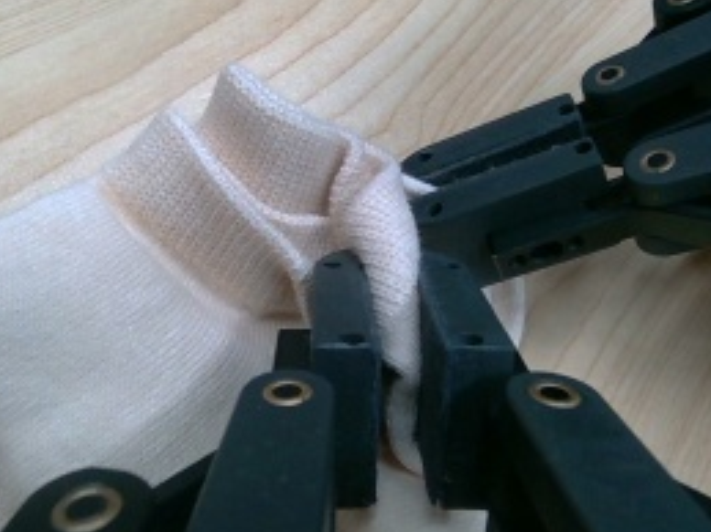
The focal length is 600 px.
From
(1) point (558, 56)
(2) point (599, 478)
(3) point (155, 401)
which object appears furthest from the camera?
(1) point (558, 56)

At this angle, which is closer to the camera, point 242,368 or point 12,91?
point 242,368

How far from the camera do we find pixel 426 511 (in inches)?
3.33

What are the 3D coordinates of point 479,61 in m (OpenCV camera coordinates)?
(0.036, -0.060, 0.178)

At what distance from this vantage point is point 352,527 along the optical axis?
83 mm

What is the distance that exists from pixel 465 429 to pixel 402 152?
0.293 feet

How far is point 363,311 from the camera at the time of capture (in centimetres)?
7.8

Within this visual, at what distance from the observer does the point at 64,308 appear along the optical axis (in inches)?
2.86

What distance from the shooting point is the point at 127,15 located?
145 millimetres

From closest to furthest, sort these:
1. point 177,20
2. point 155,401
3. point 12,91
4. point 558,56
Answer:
point 155,401
point 12,91
point 177,20
point 558,56

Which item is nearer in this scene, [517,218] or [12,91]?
[517,218]

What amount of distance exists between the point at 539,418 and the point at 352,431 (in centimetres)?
2.3

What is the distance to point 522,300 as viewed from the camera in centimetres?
12.7

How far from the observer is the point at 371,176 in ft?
0.299

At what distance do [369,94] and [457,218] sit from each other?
0.074 metres

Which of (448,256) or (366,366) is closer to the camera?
(366,366)

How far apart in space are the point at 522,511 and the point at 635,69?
85mm

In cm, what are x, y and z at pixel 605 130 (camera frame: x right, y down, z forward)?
(4.8, -2.6, 11.6)

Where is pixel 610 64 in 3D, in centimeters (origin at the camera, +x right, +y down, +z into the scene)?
(4.9, -3.9, 11.8)

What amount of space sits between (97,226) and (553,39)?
0.548 ft

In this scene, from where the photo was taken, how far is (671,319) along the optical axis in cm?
15.0

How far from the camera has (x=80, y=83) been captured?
5.14 inches

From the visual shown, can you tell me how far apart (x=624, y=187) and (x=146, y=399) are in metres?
0.080
